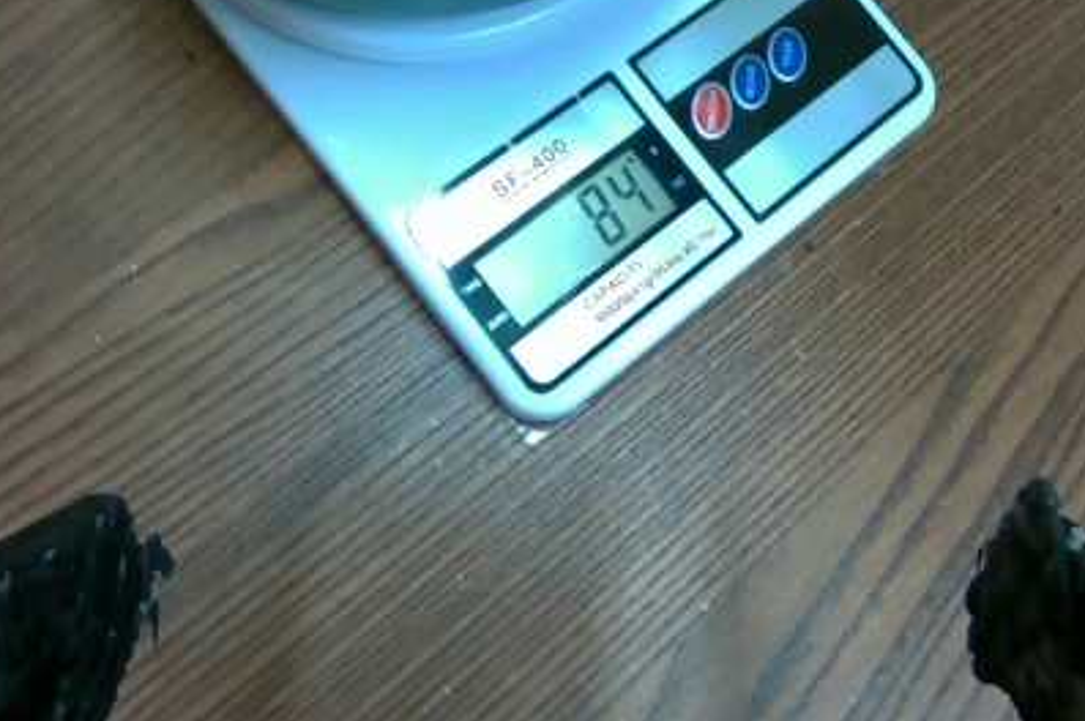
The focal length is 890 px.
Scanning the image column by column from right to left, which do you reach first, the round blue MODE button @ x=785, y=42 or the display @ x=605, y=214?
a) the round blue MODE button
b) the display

a

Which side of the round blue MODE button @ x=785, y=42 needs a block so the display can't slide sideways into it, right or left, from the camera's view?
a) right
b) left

b

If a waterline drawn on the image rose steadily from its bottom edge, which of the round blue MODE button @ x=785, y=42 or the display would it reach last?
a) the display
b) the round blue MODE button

b

